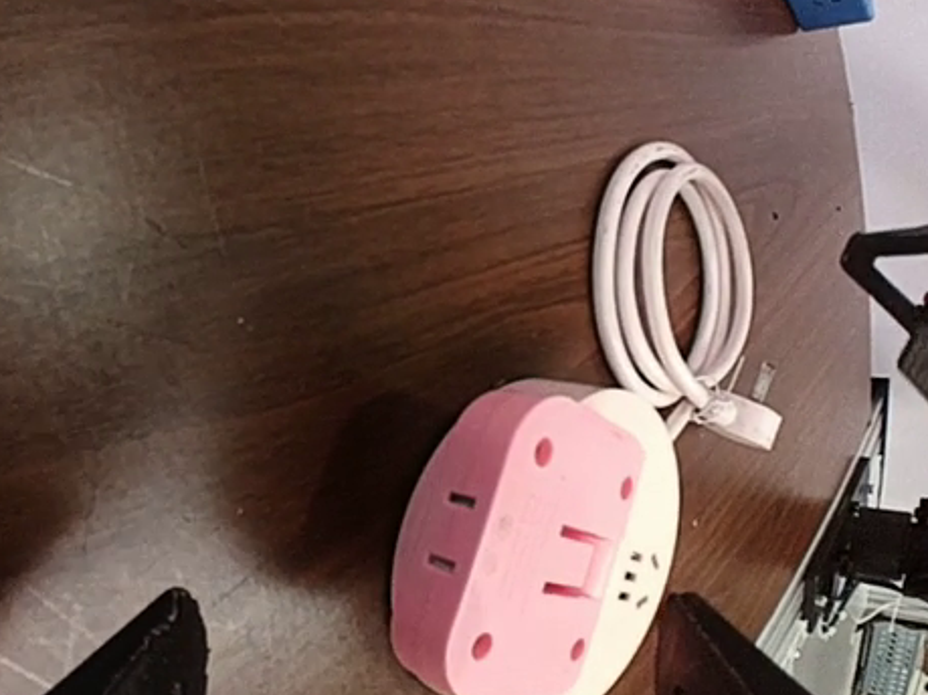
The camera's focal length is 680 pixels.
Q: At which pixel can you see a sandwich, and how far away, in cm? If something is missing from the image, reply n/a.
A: n/a
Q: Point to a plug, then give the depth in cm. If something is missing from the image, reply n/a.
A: 528,552, 12.5 centimetres
